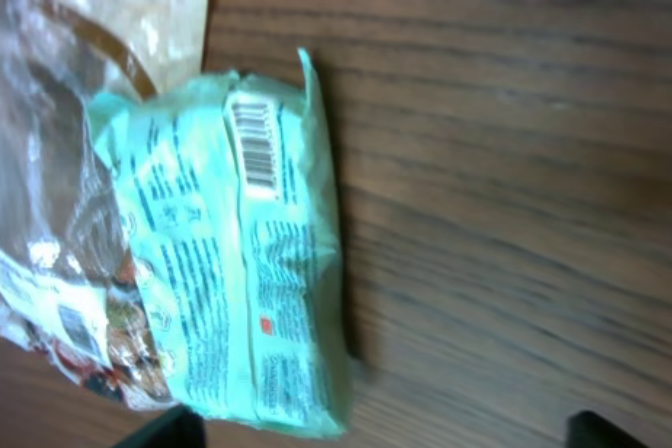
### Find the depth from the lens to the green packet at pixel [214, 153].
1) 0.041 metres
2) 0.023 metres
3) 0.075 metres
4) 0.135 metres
4

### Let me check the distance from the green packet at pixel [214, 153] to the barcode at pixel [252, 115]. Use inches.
0.7 inches

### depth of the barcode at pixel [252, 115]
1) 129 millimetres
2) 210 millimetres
1

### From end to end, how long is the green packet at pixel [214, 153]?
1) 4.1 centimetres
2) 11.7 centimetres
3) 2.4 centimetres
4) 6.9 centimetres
2

